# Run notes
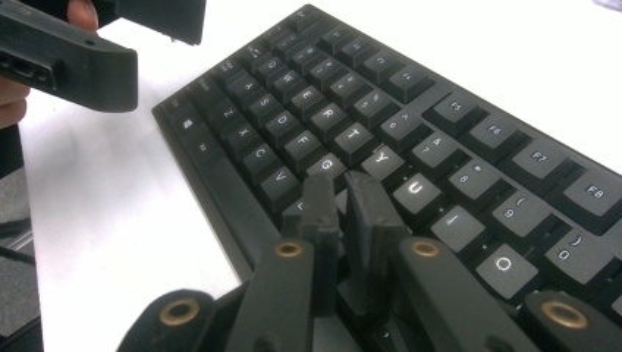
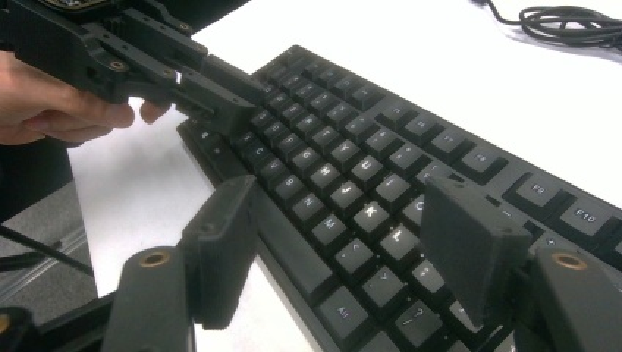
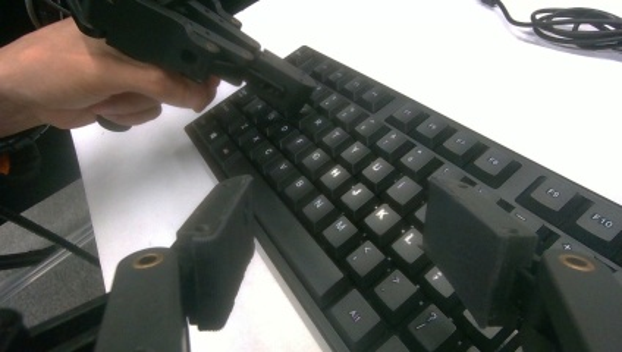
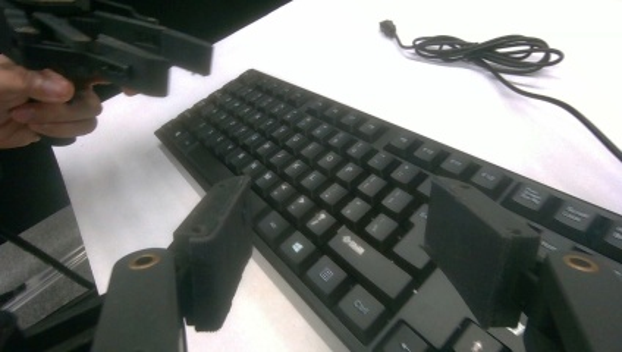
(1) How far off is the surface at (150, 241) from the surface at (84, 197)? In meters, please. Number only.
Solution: 0.115
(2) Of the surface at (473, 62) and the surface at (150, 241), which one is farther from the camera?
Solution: surface at (473, 62)
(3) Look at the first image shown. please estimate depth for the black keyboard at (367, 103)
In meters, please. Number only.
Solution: 0.150
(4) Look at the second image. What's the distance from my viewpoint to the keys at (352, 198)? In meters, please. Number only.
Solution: 0.164
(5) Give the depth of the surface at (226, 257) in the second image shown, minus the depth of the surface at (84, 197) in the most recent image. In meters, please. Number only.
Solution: -0.226
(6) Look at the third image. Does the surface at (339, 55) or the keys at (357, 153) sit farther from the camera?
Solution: surface at (339, 55)
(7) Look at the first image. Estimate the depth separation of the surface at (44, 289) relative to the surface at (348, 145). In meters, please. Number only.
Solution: 0.023
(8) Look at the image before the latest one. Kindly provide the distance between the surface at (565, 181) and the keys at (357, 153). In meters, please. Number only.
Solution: 0.098
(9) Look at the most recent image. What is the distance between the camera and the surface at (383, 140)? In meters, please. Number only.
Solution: 0.221
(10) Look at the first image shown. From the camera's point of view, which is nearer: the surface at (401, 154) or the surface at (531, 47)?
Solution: surface at (401, 154)
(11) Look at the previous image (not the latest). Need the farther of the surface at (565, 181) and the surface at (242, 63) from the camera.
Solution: surface at (242, 63)
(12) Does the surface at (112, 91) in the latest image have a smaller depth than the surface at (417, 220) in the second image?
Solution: No
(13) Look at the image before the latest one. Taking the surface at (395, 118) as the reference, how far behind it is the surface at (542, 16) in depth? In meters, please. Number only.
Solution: 0.043
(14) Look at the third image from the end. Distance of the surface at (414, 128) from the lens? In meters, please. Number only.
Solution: 0.180
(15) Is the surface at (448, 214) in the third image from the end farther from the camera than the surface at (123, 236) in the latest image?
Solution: No
